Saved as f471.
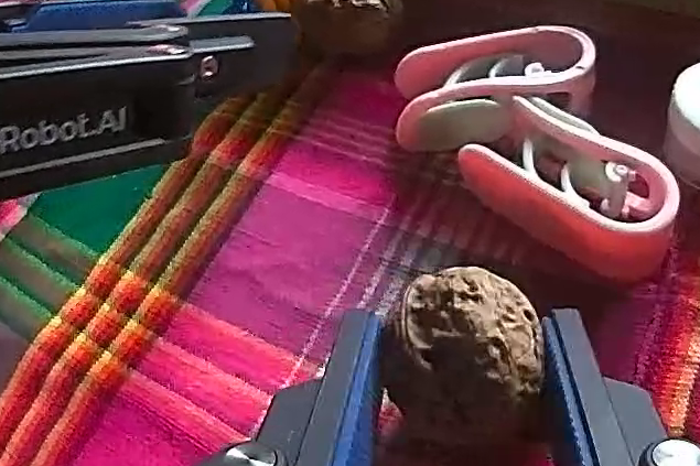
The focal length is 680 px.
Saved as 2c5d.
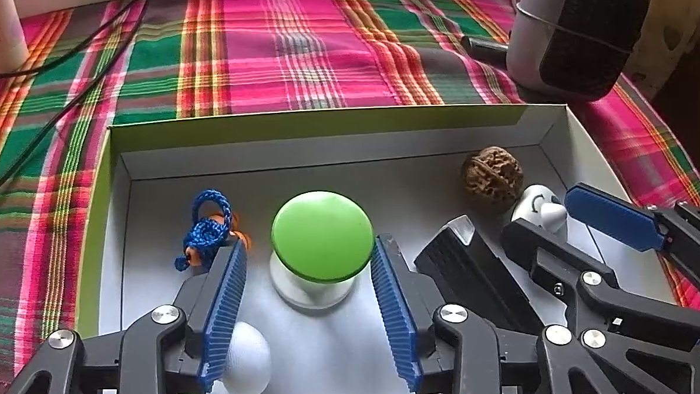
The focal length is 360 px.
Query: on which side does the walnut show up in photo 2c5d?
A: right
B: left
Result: A
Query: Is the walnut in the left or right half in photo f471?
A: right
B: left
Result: A
